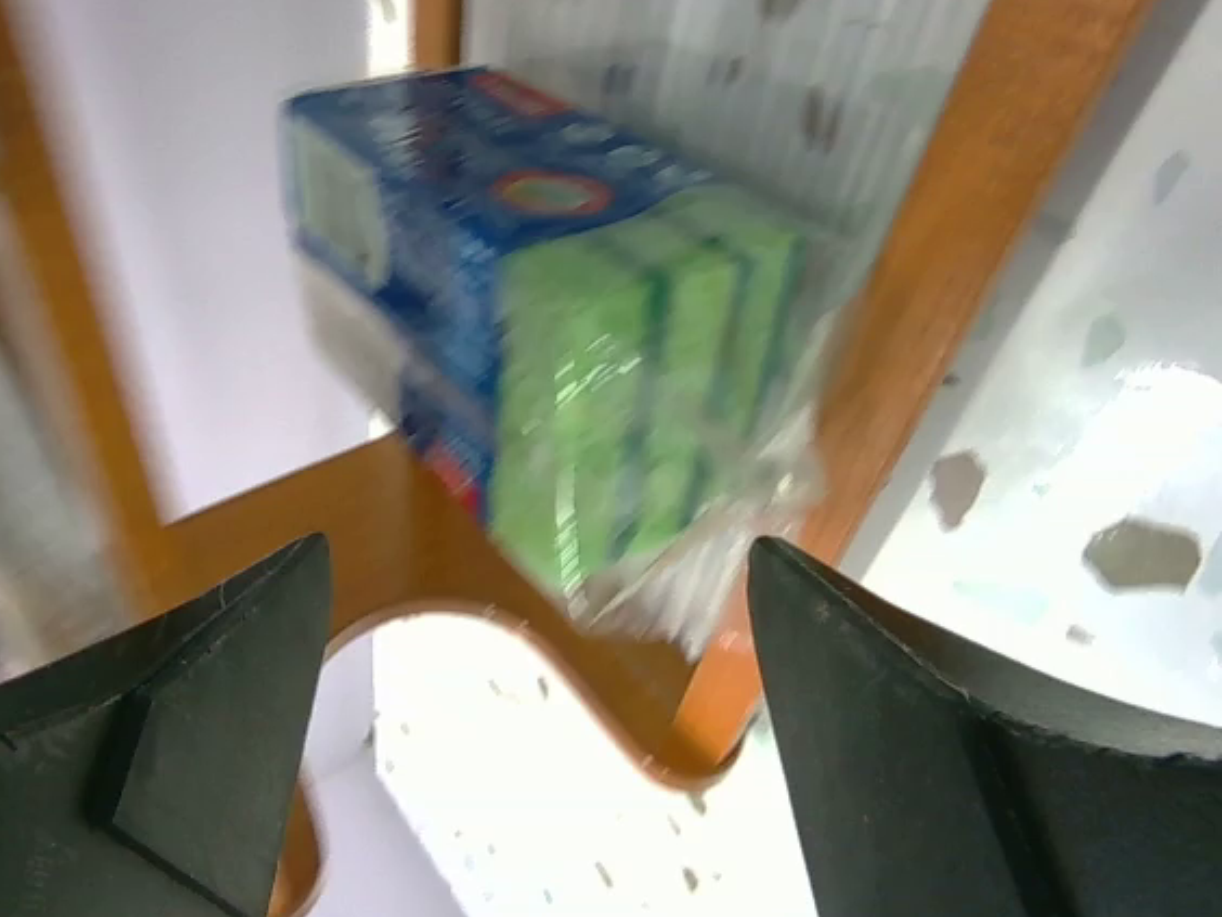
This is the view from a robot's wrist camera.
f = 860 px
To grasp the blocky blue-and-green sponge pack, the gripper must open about 0.081 m.
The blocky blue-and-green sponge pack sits 0.141 m from the camera.
